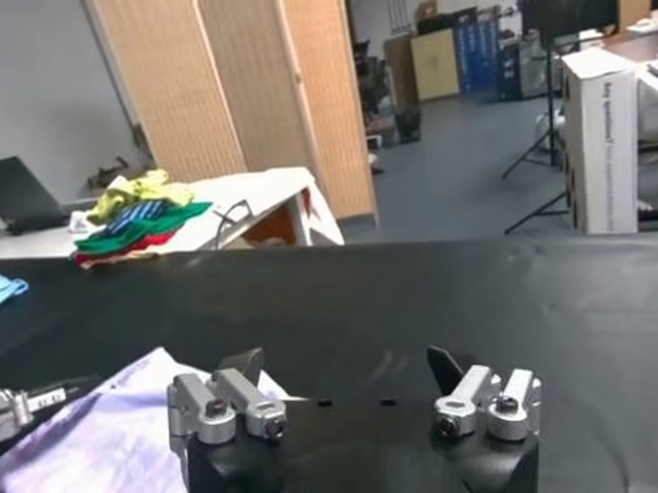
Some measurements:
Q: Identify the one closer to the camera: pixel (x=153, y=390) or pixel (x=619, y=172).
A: Pixel (x=153, y=390)
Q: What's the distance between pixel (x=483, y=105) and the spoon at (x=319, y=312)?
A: Spoon not visible
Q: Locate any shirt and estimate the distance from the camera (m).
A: (x=110, y=430), 0.36 m
